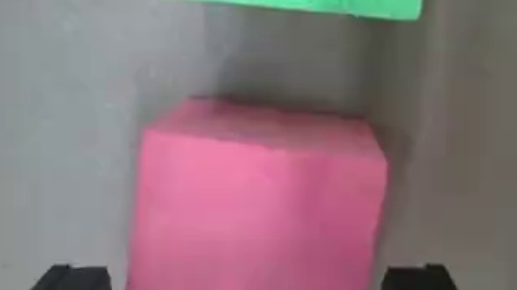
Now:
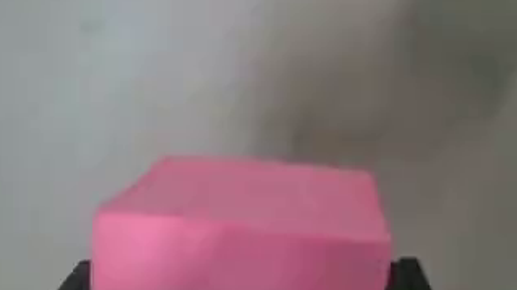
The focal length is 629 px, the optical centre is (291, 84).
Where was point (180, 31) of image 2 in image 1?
out of view
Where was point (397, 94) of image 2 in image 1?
hidden
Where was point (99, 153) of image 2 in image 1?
out of view
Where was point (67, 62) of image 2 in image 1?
out of view
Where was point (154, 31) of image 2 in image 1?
out of view
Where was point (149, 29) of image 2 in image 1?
out of view
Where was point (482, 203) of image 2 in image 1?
out of view
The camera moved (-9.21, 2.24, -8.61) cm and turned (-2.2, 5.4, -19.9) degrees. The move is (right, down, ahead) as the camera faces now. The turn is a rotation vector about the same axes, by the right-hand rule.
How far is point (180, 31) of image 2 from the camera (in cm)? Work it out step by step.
Same point in image 1: out of view, so can't triangulate
Depth by eye ≈ 28.7 cm
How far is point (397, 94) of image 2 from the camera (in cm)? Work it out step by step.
Same point in image 1: hidden, so can't triangulate
Depth by eye ≈ 29.5 cm
